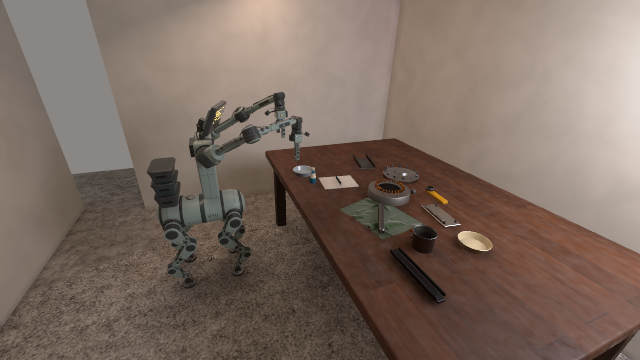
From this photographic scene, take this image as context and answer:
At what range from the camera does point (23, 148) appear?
2079 mm

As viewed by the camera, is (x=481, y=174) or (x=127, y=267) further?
(x=481, y=174)

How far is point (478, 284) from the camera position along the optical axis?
109.5 centimetres

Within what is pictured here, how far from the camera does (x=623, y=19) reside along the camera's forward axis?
4.708 ft

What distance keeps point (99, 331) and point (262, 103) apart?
1709 millimetres

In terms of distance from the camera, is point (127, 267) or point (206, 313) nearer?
point (206, 313)

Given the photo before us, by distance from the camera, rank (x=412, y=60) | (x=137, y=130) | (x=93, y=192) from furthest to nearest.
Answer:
(x=93, y=192) > (x=412, y=60) > (x=137, y=130)

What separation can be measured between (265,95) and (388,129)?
5.204 ft

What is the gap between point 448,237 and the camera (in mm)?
1369

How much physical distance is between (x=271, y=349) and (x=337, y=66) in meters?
2.677

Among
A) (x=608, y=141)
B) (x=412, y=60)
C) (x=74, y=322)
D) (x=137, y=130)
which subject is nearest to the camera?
(x=608, y=141)

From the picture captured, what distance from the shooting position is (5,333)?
162.5cm

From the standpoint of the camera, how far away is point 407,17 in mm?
2888

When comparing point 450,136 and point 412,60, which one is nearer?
point 450,136

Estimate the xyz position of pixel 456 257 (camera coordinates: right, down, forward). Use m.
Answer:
(0.619, 0.351, 1.236)

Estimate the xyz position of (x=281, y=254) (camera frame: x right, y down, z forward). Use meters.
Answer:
(-0.328, 0.634, 2.319)

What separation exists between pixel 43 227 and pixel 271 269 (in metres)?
1.852

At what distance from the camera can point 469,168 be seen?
2.432 metres

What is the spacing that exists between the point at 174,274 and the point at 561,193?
2661 millimetres

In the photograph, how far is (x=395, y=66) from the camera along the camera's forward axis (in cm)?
317.3

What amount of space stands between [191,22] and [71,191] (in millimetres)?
2000

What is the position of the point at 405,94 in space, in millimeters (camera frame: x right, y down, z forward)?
(966, -966, 3079)

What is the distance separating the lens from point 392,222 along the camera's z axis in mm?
1444
